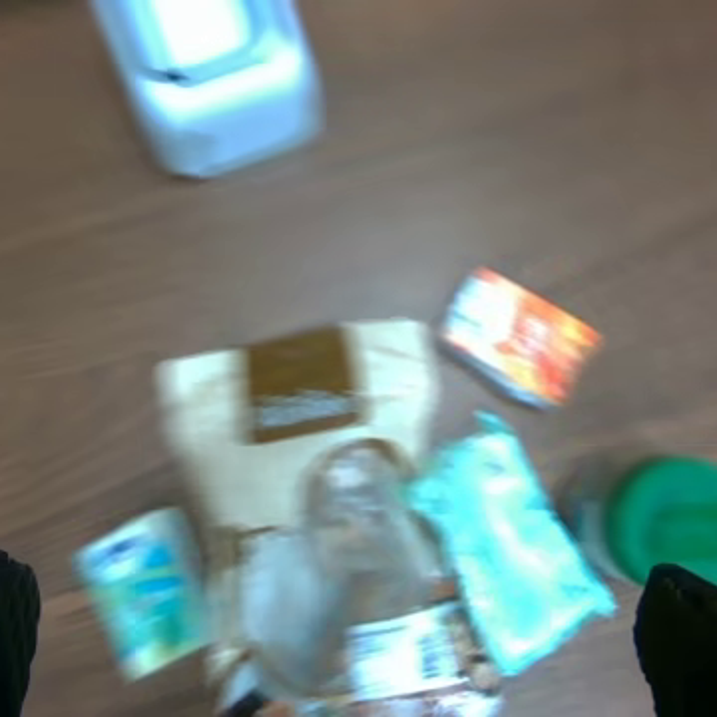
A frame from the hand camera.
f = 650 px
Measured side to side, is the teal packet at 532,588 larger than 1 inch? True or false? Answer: True.
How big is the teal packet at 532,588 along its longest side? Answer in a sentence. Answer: I'd say 4.7 inches.
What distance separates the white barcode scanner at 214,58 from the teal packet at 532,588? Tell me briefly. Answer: Estimated: 13.1 inches.
